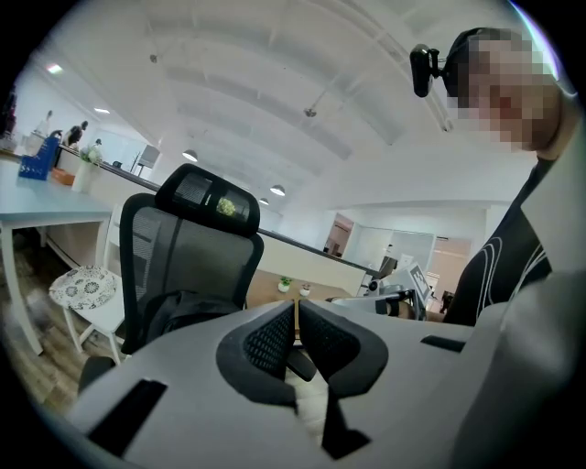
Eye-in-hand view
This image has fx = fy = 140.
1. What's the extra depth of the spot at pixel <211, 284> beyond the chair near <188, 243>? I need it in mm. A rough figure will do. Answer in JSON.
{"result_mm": 68}
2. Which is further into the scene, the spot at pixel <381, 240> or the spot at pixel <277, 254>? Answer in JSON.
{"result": "spot at pixel <381, 240>"}
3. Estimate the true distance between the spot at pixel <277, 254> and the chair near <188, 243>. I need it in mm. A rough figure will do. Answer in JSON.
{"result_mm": 676}
